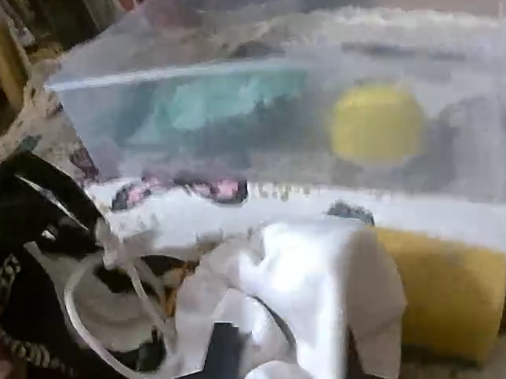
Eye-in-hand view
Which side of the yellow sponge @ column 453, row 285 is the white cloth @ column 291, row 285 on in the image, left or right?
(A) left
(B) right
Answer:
A
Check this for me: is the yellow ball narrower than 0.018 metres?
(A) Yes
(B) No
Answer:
B
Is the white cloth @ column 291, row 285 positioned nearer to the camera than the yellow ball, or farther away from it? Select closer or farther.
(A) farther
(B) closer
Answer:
B
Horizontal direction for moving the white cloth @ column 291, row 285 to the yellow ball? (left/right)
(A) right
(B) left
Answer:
A
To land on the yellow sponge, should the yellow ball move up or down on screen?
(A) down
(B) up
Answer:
A
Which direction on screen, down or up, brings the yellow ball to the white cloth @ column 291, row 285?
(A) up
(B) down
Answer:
B
